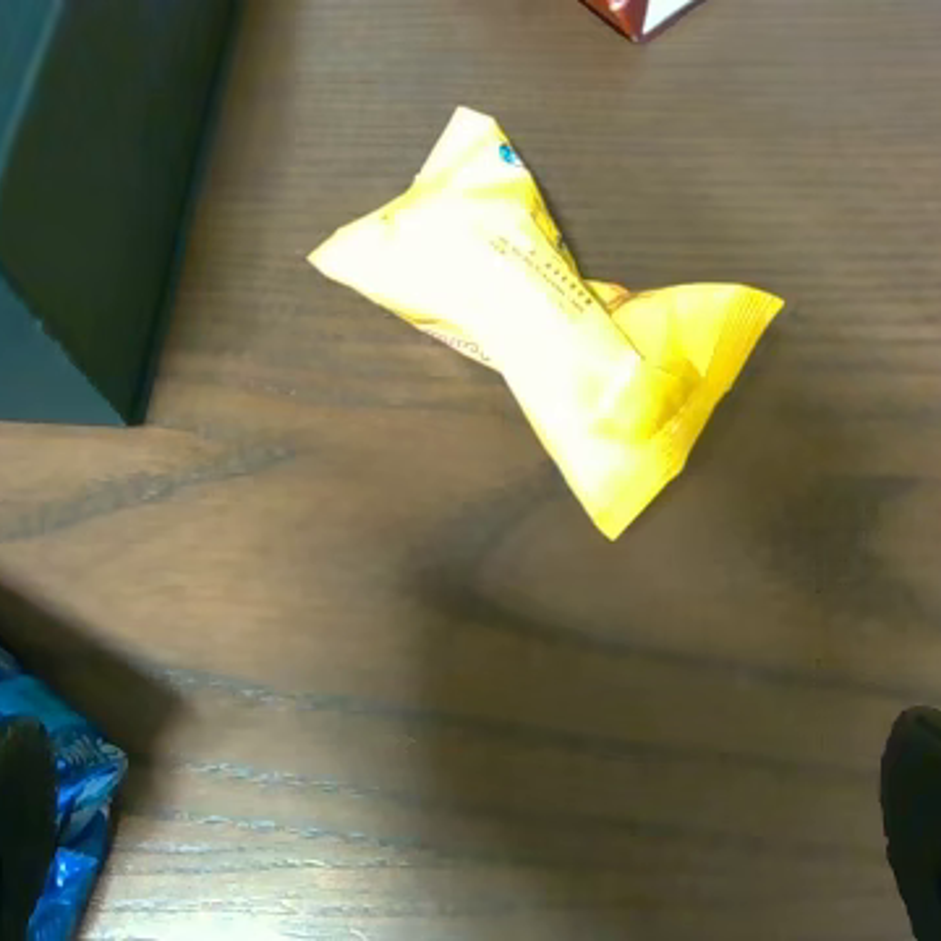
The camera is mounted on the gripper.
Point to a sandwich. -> Not visible
